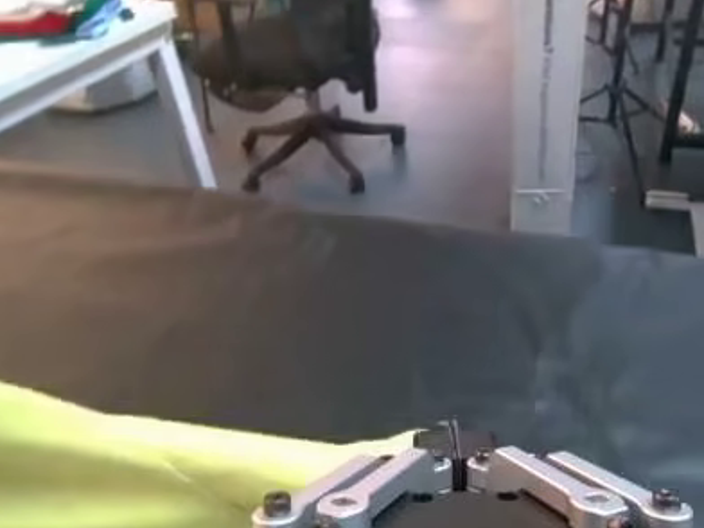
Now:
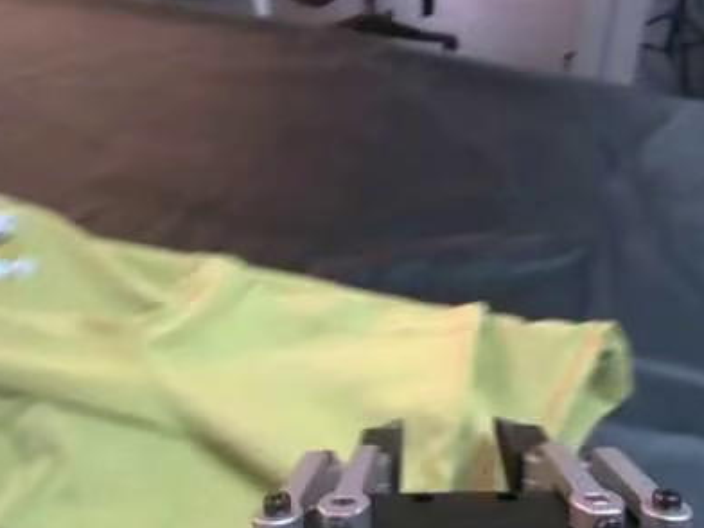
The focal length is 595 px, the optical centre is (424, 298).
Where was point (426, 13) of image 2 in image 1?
[370, 108]
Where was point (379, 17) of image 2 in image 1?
[325, 115]
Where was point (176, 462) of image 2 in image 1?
out of view
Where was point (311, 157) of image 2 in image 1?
[193, 367]
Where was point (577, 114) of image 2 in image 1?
[499, 275]
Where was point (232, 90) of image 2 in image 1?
[113, 280]
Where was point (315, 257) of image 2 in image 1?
out of view
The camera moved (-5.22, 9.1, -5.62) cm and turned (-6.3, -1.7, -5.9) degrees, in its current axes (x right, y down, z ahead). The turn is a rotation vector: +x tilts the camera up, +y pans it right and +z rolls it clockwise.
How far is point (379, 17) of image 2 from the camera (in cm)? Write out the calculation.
In image 1: (325, 115)
Lens distortion: small
With the camera's turn undone = (325, 115) rotated by (6.3, 1.7, 5.9) degrees = (363, 33)
Disparity in x = 363 - 379 = -16 px
Pixels from centre = 363 - 424 = -61 px
Depth = (focal length * move right - pixels from centre * move ahead) / disparity = (595 * (-5.22) - (-61) * (-5.62)) / (-16) = (-3105.9 - 342.82) / (-16) = -3448.72 / (-16) = 215.5 cm
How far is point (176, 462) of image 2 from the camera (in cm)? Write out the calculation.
In image 1: out of view, so can't triangulate
Depth by eye ~ 26.3 cm
